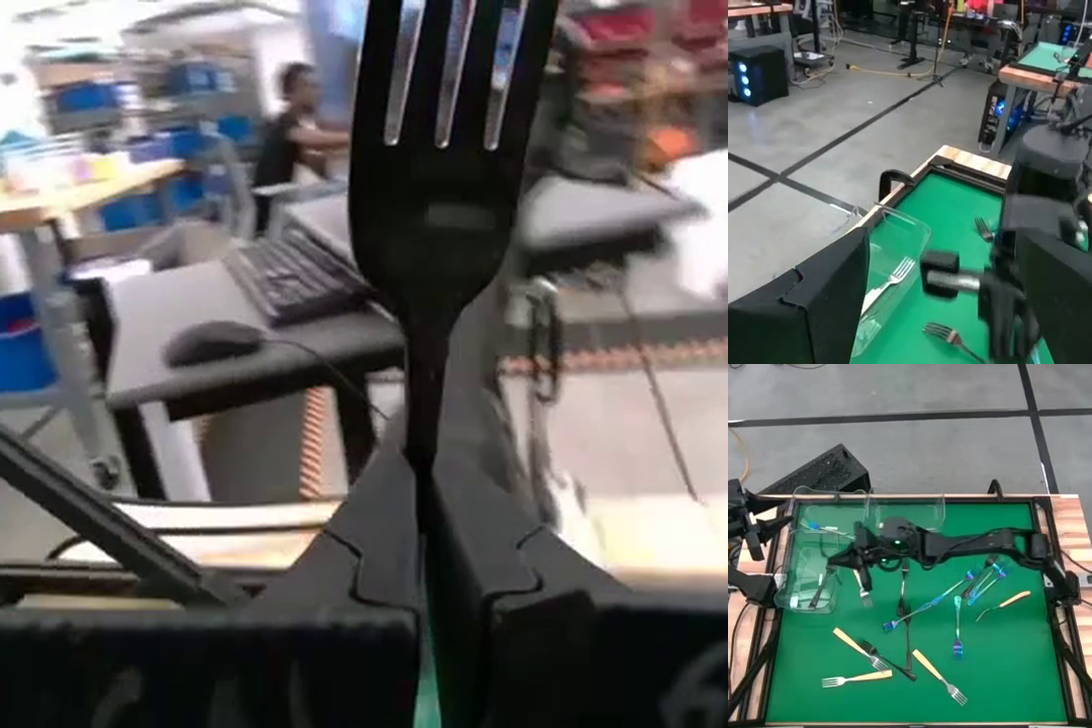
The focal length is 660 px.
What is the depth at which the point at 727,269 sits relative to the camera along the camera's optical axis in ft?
10.199

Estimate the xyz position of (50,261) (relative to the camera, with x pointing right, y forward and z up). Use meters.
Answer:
(-0.928, 1.881, 0.301)

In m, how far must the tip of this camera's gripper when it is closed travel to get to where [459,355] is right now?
0.293

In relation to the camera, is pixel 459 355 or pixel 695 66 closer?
pixel 459 355

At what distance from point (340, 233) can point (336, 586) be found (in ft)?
3.025

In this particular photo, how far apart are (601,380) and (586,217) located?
1.812 metres

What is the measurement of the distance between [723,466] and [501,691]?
2.183 metres

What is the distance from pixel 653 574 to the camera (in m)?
0.452

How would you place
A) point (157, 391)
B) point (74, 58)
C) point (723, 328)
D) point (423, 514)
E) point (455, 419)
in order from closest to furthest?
point (423, 514)
point (455, 419)
point (157, 391)
point (723, 328)
point (74, 58)

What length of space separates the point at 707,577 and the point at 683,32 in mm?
5116

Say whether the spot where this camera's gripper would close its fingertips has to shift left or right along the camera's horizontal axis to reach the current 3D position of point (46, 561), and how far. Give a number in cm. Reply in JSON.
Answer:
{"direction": "left", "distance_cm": 27.3}

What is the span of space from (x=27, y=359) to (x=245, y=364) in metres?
1.585

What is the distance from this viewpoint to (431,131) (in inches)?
4.00

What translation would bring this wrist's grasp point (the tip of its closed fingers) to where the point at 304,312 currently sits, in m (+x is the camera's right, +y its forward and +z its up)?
(-0.085, 0.738, 0.086)

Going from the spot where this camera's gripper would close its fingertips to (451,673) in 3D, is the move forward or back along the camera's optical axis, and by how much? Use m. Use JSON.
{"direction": "back", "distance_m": 0.030}

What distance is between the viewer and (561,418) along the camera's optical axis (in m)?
2.327

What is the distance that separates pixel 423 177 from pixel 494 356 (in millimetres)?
302

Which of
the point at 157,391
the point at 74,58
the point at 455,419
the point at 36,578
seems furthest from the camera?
the point at 74,58

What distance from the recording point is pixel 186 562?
42.3 cm

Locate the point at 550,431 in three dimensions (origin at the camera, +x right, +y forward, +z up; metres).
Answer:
(0.635, 2.251, -0.231)

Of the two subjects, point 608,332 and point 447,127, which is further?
point 608,332

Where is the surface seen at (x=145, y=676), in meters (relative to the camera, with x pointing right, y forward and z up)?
(-0.012, 0.034, -0.017)

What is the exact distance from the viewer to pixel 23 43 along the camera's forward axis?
382.0cm

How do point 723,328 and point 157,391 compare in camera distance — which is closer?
point 157,391

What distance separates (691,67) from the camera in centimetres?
458.9

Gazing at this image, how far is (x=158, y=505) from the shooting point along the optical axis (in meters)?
0.597

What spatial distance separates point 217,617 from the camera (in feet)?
0.115
